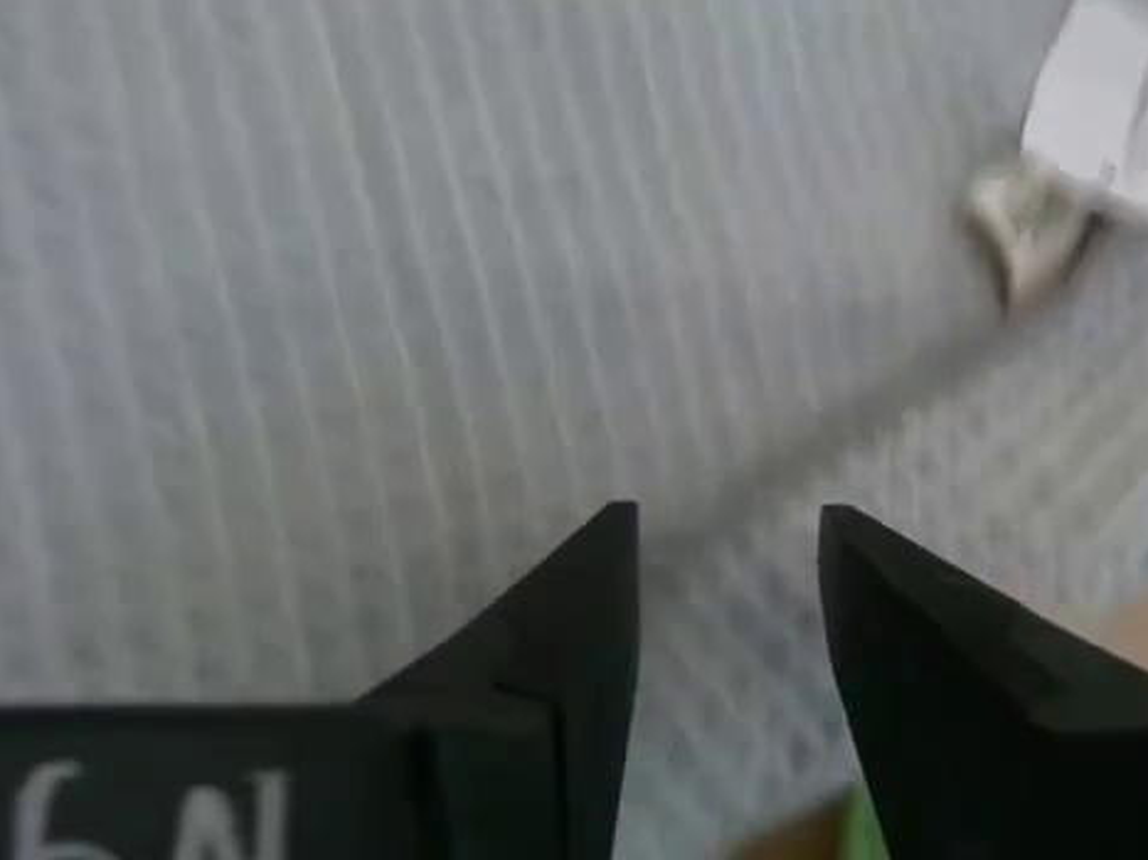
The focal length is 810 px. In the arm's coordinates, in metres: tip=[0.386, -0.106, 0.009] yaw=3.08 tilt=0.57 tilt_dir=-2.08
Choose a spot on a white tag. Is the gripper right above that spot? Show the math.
White tag: at (1131, 107)
Spot straight below the gripper: (715, 549)
Gap right in the image ≈ 0.088 m
Gap up in the image ≈ 0.086 m
Image right, in the arm's axes = (cos(yaw), sin(yaw)) = (cos(3.08), sin(3.08)) = (-0.998, 0.062)
Image up, in the arm's axes = (-sin(yaw), cos(yaw)) = (-0.062, -0.998)
Move = gap right × image right + gap up × image up = 0.088 × (-0.998, 0.062) + 0.086 × (-0.062, -0.998) = (-0.093, -0.080) m
Goal = tip + move = (0.386, -0.106) + (-0.093, -0.080) = (0.293, -0.186) m
Distance to move = √((-0.093)² + (-0.080)²) = 0.123 m
Lined up (within 0.02 m)? 0.123 ≥ 0.02, so no
